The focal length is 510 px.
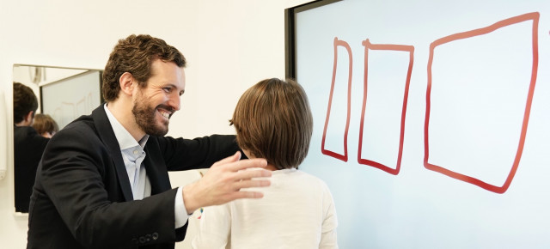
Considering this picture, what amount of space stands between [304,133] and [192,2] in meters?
1.60

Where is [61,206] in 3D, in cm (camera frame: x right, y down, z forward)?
(-46, 18, 110)

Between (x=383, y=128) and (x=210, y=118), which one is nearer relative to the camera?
(x=383, y=128)

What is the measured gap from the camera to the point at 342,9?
1.70 m

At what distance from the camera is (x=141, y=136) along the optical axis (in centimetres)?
149

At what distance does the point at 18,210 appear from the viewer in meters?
2.06

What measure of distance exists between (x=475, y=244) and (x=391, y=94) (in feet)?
1.62

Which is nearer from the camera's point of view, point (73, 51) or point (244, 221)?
point (244, 221)

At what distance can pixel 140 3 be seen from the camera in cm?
242

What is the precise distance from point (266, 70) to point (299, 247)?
1.08 m

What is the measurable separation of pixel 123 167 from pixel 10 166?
0.99 m

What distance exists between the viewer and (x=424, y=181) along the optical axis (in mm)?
1461

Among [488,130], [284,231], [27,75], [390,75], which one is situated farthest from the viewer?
[27,75]

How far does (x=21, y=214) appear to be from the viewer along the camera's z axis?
6.74 feet

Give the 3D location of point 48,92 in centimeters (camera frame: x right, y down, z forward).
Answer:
(-95, -14, 213)

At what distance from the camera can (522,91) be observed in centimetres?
124

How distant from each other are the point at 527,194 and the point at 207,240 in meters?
0.77

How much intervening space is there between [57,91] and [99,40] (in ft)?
0.99

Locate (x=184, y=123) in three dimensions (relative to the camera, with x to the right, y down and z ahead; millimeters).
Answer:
(-449, -6, 2521)

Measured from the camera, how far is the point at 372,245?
5.30 ft

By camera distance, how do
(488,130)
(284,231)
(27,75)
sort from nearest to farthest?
(284,231), (488,130), (27,75)

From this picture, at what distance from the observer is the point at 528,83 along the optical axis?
4.03ft

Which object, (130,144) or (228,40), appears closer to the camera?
(130,144)
